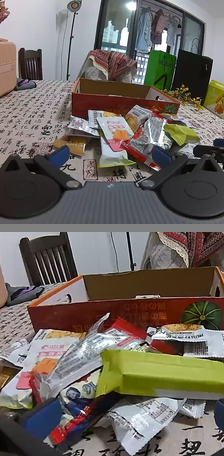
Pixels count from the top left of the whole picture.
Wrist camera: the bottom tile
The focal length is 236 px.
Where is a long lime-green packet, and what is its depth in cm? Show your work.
Location: (169, 374)
Opposite edges: (173, 398), (175, 355)
Size in pixels = √((175 − 173)² + (398 − 355)²) = 43 px
Physical size ≈ 3.9 cm
Distance = focal length × physical size / size in pixels = 236 × 3.9 / 43 = 21.4 cm
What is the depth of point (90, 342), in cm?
25.3
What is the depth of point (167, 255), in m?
1.184
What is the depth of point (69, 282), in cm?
50.2
